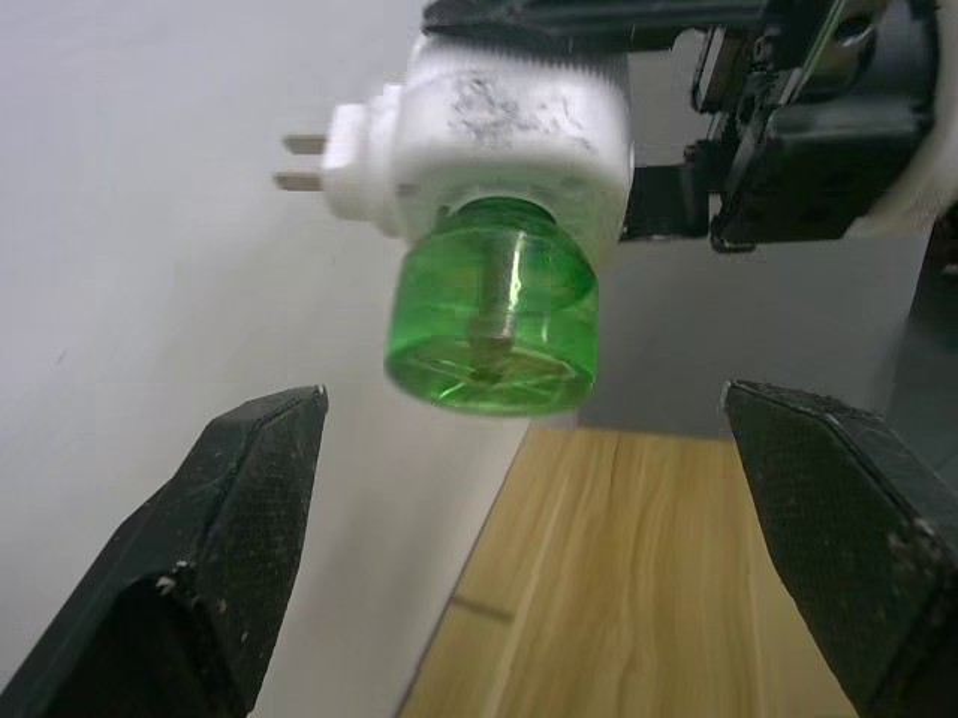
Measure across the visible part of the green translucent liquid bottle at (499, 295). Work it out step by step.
True size ≈ 4.3 cm
Endpoints: (484, 413), (512, 200)
Size in the image = √((512 - 484)² + (413 - 200)²) = 215 px
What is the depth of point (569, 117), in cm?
10.4
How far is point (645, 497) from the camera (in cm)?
53.6
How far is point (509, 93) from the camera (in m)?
0.104
